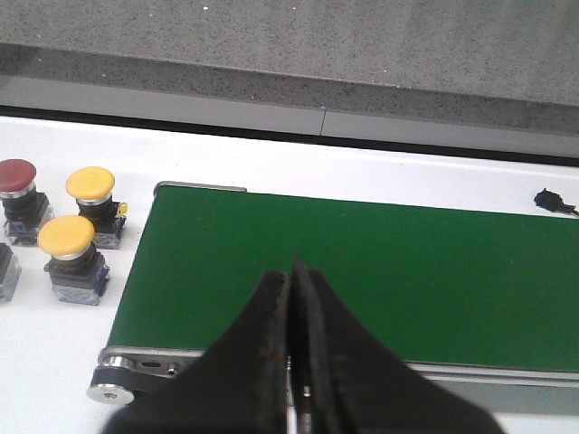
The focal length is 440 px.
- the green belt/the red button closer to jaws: the green belt
